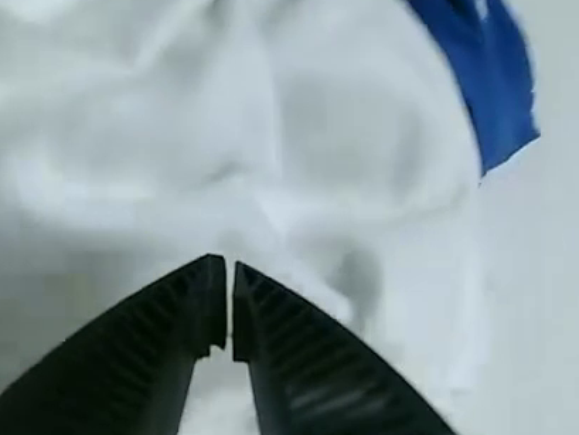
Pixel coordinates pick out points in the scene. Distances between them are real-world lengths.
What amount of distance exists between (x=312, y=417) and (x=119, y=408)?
0.027 meters

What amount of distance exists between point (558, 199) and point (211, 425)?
19.1 cm

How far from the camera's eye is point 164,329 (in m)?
0.109

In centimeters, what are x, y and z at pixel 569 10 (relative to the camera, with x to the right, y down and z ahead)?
(16.0, -11.8, 36.7)

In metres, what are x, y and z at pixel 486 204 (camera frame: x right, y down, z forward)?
(0.086, -0.006, 0.283)

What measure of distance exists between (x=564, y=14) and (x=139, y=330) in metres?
0.340

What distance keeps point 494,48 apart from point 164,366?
0.195 meters

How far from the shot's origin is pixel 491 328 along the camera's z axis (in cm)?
25.5

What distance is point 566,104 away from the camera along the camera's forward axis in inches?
12.96

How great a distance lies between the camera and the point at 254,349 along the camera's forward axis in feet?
0.357

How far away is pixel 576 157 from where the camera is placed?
313mm

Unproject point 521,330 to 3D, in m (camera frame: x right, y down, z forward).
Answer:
(0.091, 0.044, 0.258)

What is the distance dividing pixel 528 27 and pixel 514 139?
4.92 inches

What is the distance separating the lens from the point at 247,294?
4.66 inches

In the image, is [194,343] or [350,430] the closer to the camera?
[350,430]

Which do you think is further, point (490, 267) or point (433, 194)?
point (490, 267)

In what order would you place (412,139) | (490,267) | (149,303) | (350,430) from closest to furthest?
(350,430) → (149,303) → (412,139) → (490,267)

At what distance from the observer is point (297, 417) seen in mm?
90

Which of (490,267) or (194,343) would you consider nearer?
(194,343)

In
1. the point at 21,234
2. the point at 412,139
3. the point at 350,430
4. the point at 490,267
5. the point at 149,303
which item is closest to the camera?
the point at 350,430

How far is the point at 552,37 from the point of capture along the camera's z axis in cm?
35.1

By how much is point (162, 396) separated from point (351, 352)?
3.1cm

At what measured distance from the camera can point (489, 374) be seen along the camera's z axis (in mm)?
245
